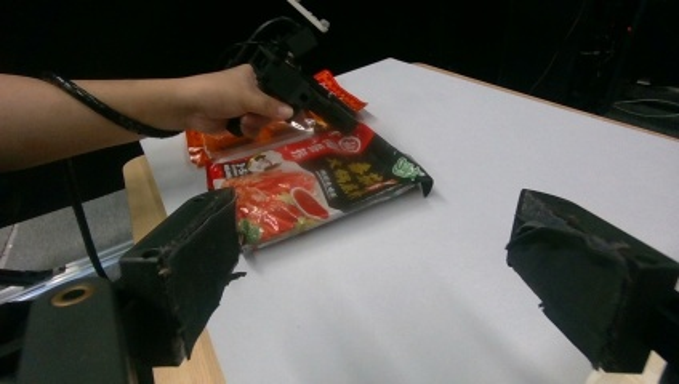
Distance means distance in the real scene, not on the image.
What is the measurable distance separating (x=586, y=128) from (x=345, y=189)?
0.313 meters

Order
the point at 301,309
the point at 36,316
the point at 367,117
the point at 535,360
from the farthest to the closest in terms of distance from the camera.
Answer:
the point at 367,117 > the point at 301,309 > the point at 535,360 > the point at 36,316

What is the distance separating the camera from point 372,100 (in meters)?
0.557

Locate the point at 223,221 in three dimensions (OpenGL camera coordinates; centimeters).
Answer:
(-2.8, -0.7, -8.5)

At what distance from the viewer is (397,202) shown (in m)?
0.353

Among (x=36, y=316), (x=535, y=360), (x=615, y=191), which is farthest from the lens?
(x=615, y=191)

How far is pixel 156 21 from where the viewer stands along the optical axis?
3.360 ft

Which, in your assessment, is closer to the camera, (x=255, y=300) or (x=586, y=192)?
(x=255, y=300)

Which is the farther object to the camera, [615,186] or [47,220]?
[47,220]

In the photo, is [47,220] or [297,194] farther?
[47,220]

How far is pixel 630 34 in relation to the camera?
130.3 cm

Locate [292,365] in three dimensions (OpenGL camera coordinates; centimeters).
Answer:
(-3.1, -11.6, -23.3)

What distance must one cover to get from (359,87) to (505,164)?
0.309 m

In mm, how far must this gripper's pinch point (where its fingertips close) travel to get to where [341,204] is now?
216

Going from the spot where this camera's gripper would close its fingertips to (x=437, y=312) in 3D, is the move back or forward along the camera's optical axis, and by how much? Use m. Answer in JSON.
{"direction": "forward", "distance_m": 0.138}

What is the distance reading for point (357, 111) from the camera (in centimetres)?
53.0

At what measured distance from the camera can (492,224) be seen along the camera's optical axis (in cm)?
31.2

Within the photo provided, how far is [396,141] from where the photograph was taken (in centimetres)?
44.7

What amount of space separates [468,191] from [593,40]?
163.9 cm

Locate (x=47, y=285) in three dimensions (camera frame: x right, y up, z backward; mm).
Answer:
(-1002, -321, -1188)

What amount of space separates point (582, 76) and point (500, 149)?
151.4cm

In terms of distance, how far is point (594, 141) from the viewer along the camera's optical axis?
0.396m

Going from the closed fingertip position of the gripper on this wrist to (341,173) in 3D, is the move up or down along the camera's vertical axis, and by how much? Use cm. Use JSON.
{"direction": "up", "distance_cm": 2.8}

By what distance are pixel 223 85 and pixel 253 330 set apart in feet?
0.821

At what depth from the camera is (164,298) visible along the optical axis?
0.210 ft

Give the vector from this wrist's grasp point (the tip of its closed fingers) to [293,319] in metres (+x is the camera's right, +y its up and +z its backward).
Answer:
(-0.042, -0.087, -0.149)

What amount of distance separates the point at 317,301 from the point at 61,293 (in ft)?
0.735
